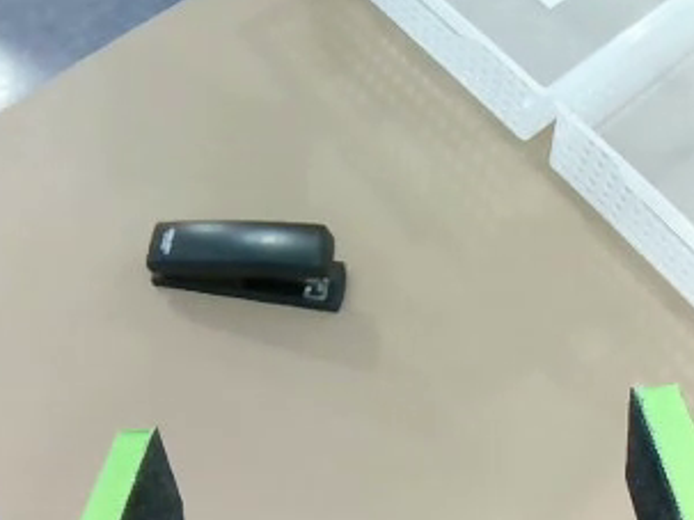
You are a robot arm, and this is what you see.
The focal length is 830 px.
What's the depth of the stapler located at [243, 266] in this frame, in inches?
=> 18.7 inches.
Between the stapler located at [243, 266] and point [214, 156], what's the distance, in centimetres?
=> 11.8 centimetres.
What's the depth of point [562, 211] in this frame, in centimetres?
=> 54.6 centimetres.
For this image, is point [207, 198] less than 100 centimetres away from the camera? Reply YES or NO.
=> YES.
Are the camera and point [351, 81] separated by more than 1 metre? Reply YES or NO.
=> NO.
